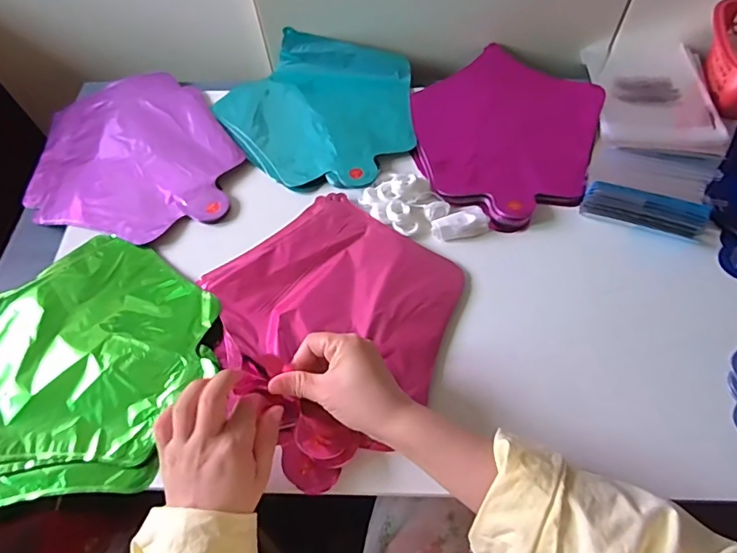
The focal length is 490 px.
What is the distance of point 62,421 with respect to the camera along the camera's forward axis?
0.446m

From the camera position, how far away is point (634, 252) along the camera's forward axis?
533mm

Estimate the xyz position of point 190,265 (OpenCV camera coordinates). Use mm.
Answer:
(-189, -12, 526)

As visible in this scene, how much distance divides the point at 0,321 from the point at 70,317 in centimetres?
7.7

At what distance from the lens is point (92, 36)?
0.714 m

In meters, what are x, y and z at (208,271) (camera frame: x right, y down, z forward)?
(-0.169, -0.005, 0.525)

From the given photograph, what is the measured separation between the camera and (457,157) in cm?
57.4

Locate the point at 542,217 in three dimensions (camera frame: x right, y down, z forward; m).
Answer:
(0.189, -0.065, 0.535)

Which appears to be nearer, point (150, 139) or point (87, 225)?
point (87, 225)

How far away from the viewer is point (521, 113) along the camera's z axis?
587 millimetres

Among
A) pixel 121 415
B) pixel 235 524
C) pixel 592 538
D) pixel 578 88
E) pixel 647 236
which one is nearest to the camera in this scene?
pixel 592 538

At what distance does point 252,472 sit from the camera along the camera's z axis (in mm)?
372

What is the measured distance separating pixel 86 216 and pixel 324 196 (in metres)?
0.275

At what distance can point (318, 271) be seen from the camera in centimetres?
50.3

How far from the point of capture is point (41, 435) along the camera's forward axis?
443 millimetres

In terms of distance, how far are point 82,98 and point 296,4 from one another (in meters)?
0.325

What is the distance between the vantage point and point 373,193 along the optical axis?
1.768 ft

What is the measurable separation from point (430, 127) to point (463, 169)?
2.74 inches

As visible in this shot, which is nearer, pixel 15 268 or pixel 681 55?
pixel 15 268

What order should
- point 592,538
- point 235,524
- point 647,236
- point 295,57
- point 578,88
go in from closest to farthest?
point 592,538, point 235,524, point 647,236, point 578,88, point 295,57

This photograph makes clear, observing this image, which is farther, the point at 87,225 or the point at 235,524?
the point at 87,225

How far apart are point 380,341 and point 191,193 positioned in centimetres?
27.9

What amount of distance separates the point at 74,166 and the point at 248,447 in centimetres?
45.4
